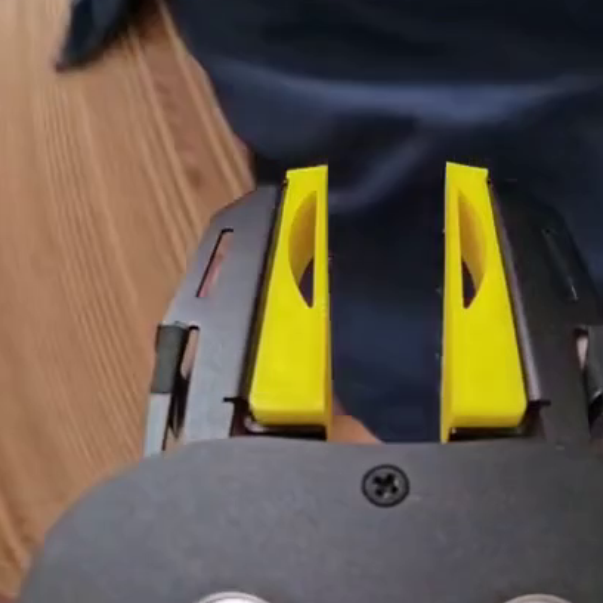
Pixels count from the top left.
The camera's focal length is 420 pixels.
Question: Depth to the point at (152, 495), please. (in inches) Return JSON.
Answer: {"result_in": 2.4}

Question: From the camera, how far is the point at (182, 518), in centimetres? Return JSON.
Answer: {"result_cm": 5.8}

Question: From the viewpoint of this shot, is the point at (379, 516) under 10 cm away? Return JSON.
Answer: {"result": true}

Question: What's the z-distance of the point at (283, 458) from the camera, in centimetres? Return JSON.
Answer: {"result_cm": 6.2}

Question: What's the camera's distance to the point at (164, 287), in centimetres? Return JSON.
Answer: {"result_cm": 35.2}

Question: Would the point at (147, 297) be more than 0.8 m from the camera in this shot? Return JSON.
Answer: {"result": false}

